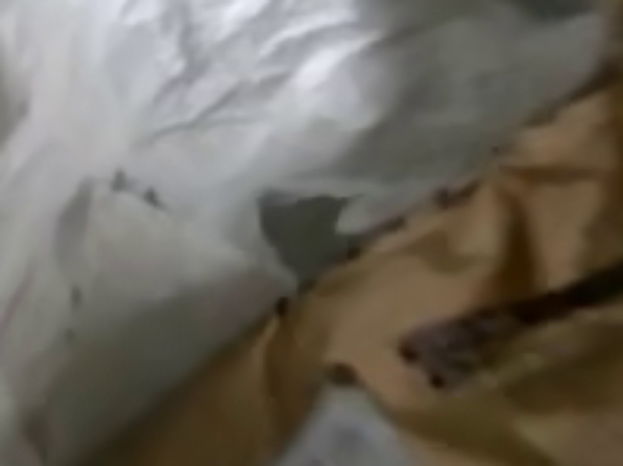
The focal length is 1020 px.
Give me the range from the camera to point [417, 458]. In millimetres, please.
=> about 87 millimetres
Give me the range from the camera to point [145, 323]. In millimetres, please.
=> about 115 millimetres
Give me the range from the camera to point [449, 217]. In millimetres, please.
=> about 101 millimetres
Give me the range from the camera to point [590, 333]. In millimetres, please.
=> about 94 millimetres
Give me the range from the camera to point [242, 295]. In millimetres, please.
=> about 117 millimetres
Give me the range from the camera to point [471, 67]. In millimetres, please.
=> about 123 millimetres
